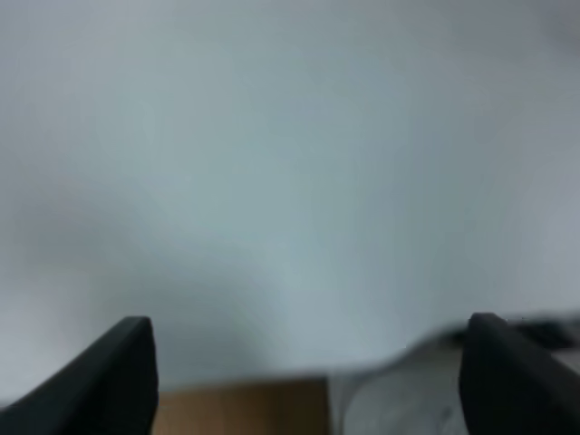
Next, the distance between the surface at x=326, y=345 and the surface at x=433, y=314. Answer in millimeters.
Around 78 mm.
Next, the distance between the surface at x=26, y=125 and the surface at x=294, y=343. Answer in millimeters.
Around 220 mm.
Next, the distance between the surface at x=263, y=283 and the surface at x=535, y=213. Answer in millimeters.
Around 191 mm.
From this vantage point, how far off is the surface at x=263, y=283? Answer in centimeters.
Around 37.0 cm.
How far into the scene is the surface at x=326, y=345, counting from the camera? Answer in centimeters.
Around 38.4 cm.
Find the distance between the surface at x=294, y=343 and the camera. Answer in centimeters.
Around 38.1 cm.
